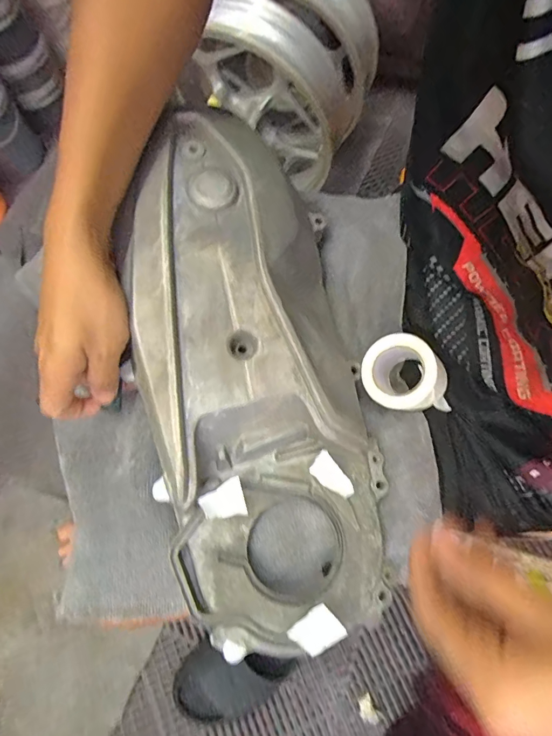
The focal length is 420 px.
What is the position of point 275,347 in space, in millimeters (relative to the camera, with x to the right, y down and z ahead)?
(0, -15, 299)

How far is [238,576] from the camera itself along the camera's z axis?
0.294m

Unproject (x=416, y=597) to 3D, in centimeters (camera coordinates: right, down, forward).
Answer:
(7.6, 12.4, 22.6)

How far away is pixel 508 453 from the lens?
349 mm

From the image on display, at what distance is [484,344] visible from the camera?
1.069 ft

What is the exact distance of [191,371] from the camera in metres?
0.288

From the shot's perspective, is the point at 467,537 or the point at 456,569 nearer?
the point at 456,569

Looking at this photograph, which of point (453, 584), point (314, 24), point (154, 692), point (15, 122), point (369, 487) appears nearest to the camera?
point (453, 584)

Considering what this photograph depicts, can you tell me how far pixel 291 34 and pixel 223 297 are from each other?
725mm

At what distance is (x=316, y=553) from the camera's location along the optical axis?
0.322 meters

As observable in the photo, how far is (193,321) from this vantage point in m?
0.292

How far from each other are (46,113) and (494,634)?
4.438ft

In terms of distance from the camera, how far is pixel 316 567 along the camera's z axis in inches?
12.81

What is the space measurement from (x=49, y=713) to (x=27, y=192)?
3.413ft

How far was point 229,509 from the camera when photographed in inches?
11.34

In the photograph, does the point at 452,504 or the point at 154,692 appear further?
the point at 154,692

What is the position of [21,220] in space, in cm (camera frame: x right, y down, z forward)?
(-60.1, -34.9, 98.7)

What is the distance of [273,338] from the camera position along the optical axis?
30.0 cm

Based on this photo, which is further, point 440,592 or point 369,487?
point 369,487

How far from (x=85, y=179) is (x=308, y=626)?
329 millimetres

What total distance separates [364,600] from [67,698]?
2.273 ft

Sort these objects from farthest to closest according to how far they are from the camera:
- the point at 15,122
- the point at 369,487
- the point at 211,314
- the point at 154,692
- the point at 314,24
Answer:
1. the point at 15,122
2. the point at 314,24
3. the point at 154,692
4. the point at 369,487
5. the point at 211,314

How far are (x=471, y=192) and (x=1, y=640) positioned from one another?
3.294ft
